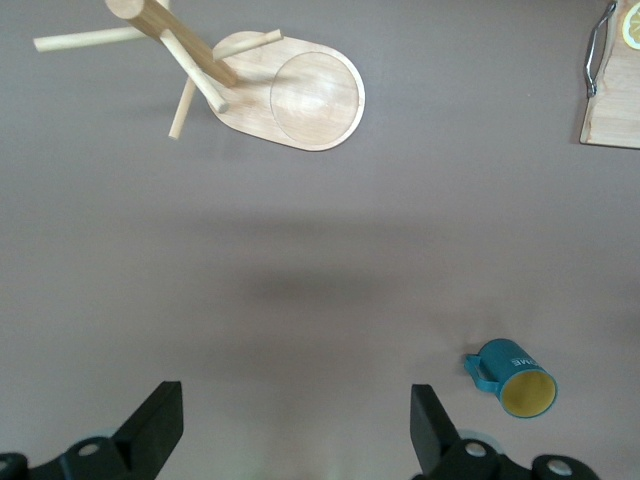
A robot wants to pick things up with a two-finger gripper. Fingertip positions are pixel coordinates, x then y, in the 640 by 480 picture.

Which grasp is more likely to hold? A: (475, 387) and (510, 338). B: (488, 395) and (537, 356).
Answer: B

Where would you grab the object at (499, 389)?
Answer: [[493, 400], [535, 356]]

